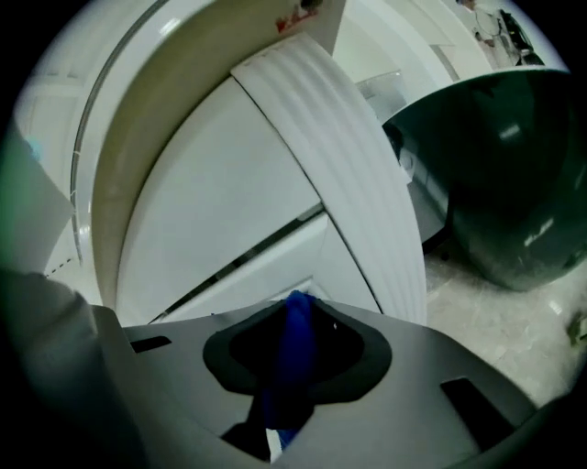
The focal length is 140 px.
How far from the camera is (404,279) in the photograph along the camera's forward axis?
10.1 cm

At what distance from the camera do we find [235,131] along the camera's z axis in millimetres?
62

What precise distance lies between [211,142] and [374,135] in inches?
3.61

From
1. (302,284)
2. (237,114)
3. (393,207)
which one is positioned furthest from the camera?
(302,284)

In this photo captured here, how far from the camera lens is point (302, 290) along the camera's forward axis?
0.333 feet

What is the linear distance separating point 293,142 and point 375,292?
0.418 feet

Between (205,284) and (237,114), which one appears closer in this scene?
(237,114)

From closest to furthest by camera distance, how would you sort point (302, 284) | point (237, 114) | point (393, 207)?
1. point (237, 114)
2. point (393, 207)
3. point (302, 284)

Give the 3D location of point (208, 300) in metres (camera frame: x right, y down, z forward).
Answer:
(-0.082, 0.064, 0.110)

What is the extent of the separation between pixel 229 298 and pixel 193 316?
0.075 m

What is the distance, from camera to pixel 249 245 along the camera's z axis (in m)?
0.087

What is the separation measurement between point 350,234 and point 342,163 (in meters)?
0.043

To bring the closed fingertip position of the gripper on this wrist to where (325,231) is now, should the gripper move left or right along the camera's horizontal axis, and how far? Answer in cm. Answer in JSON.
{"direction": "right", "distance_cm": 2.5}

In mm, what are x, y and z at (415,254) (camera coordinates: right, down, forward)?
(98, 17, 92)

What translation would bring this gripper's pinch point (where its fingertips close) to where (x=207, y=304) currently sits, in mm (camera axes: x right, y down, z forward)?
(-78, 16, 5)

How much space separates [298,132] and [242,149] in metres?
0.031

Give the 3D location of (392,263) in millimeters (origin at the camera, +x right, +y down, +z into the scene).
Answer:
(74, 24, 94)

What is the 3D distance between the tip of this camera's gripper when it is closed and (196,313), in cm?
10.8

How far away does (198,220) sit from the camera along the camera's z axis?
8.1 cm

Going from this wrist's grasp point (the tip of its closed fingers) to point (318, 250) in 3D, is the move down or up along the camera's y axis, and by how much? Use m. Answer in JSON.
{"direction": "up", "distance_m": 0.042}

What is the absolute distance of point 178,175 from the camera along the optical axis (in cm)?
7.0

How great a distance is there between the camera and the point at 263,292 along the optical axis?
10.2cm

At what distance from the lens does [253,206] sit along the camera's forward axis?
0.255 ft

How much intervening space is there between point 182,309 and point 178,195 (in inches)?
5.20

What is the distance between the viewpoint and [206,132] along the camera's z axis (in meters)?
0.061

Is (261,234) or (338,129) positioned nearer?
(338,129)
